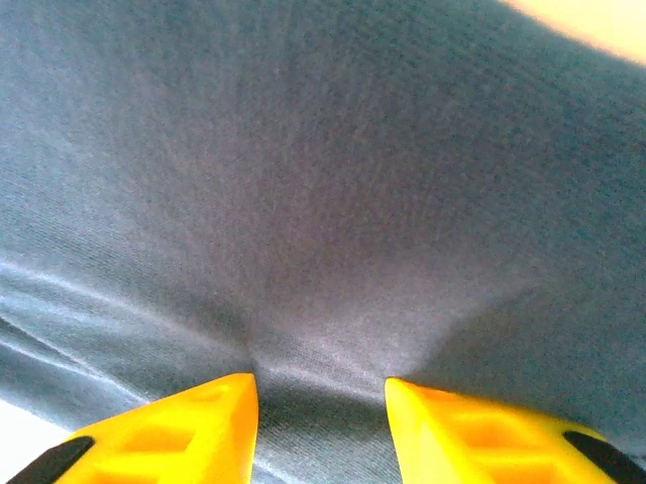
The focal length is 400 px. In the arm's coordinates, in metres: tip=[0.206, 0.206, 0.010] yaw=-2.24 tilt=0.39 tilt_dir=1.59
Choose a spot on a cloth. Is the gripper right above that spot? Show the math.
Cloth: pixel (326, 197)
Where the gripper would land: (326, 388)
Error right in the picture ≈ -0.001 m
Error up in the picture ≈ 0.051 m
Picture right, in the arm's axes = (cos(yaw), sin(yaw)) = (cos(-2.24), sin(-2.24)) = (-0.620, -0.784)
Picture up, in the arm's axes = (-sin(yaw), cos(yaw)) = (0.784, -0.620)
Move = error right × picture right + error up × picture up = -0.001 × (-0.620, -0.784) + 0.051 × (0.784, -0.620) = (0.041, -0.031) m
Target = tip + move = (0.206, 0.206) + (0.041, -0.031) = (0.247, 0.175) m
Distance to move = √(0.041² + (-0.031)²) = 0.051 m
Lined up (within 0.02 m)? 0.051 ≥ 0.02, so no
